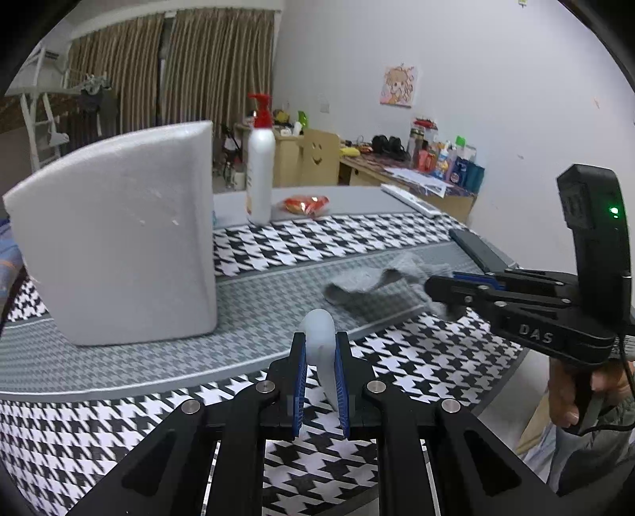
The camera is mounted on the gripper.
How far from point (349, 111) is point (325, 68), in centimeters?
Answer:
70.7
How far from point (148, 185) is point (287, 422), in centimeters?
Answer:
13.5
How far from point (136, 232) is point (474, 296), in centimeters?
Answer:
21.9
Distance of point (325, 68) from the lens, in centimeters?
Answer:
174.3
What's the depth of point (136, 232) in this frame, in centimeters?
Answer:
11.8
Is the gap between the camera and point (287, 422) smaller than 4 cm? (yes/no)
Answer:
no
